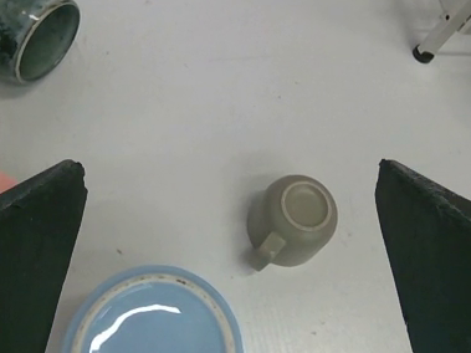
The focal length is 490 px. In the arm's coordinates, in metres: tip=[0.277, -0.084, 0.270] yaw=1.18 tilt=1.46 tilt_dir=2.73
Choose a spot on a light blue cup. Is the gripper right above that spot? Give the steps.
Light blue cup: pixel (154, 334)
Spot straight below the gripper: (170, 291)
Error right in the picture ≈ -0.007 m
Error up in the picture ≈ -0.023 m
Picture right, in the arm's axes = (cos(yaw), sin(yaw)) = (cos(1.18), sin(1.18)) = (0.381, 0.925)
Picture up, in the arm's axes = (-sin(yaw), cos(yaw)) = (-0.925, 0.381)
Move = error right × picture right + error up × picture up = -0.007 × (0.381, 0.925) + (-0.023) × (-0.925, 0.381) = (0.019, -0.015) m
New position = tip + move = (0.277, -0.084) + (0.019, -0.015) = (0.296, -0.099) m
Distance to move = √(0.019² + (-0.015)²) = 0.024 m
Lined up (within 0.02 m)? 0.024 ≥ 0.02, so no
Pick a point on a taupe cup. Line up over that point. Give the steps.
Taupe cup: pixel (293, 221)
Spot straight below the gripper: (170, 291)
Error right in the picture ≈ 0.090 m
Error up in the picture ≈ 0.063 m
Picture right, in the arm's axes = (cos(yaw), sin(yaw)) = (cos(1.18), sin(1.18)) = (0.381, 0.925)
Picture up, in the arm's axes = (-sin(yaw), cos(yaw)) = (-0.925, 0.381)
Move = error right × picture right + error up × picture up = 0.090 × (0.381, 0.925) + 0.063 × (-0.925, 0.381) = (-0.024, 0.107) m
New position = tip + move = (0.277, -0.084) + (-0.024, 0.107) = (0.253, 0.023) m
Distance to move = √((-0.024)² + 0.107²) = 0.110 m
Already lined up (within 0.02 m)? 0.110 ≥ 0.02, so no
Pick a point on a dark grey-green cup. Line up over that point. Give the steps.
Dark grey-green cup: pixel (0, 14)
Spot straight below the gripper: (170, 291)
Error right in the picture ≈ -0.141 m
Error up in the picture ≈ 0.184 m
Picture right, in the arm's axes = (cos(yaw), sin(yaw)) = (cos(1.18), sin(1.18)) = (0.381, 0.925)
Picture up, in the arm's axes = (-sin(yaw), cos(yaw)) = (-0.925, 0.381)
Move = error right × picture right + error up × picture up = -0.141 × (0.381, 0.925) + 0.184 × (-0.925, 0.381) = (-0.224, -0.060) m
New position = tip + move = (0.277, -0.084) + (-0.224, -0.060) = (0.053, -0.144) m
Distance to move = √((-0.224)² + (-0.060)²) = 0.232 m
Already lined up (within 0.02 m)? 0.232 ≥ 0.02, so no
